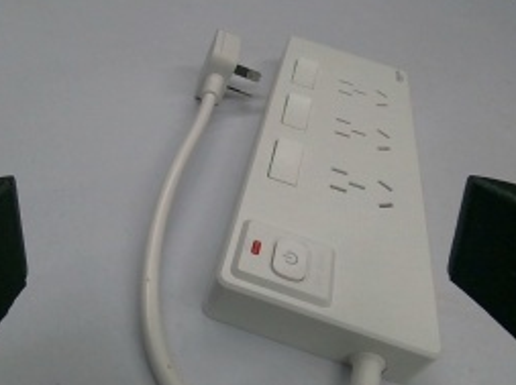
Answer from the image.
In this image, the depth of the plug is roughly 25.7 cm.
The span of the power strip from edge to edge is 8.6 cm.
The distance of the power strip at (331, 192) from the plug at (231, 68) is about 9.8 cm.
From the viewpoint of this photo, the power strip is 20.6 cm away.
